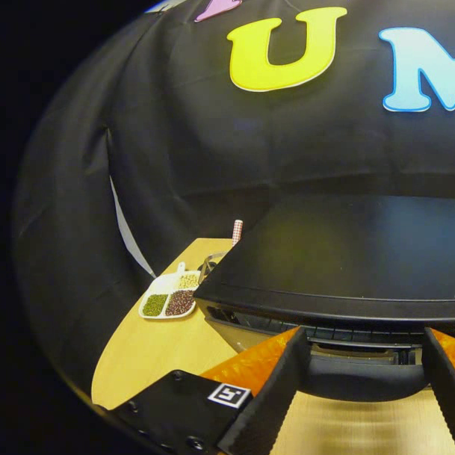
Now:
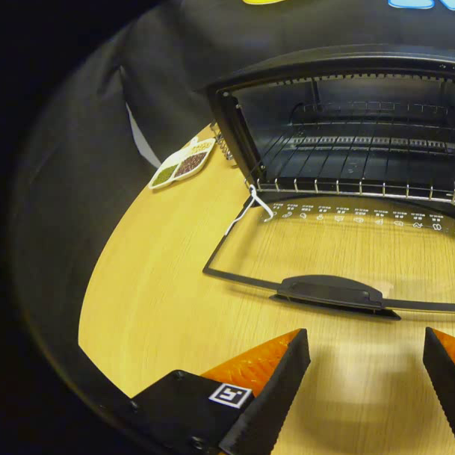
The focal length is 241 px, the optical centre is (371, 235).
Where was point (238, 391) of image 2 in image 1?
on the gripper
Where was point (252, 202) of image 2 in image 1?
hidden
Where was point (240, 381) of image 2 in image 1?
on the gripper
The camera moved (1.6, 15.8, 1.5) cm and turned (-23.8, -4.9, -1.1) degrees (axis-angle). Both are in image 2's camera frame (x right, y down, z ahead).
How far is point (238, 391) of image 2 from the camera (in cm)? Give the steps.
Match in image 1: it moves with the camera, so can't triangulate
Depth by eye ~ 6.1 cm
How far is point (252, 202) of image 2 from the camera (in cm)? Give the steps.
Match in image 1: hidden, so can't triangulate
Depth by eye ~ 23.9 cm
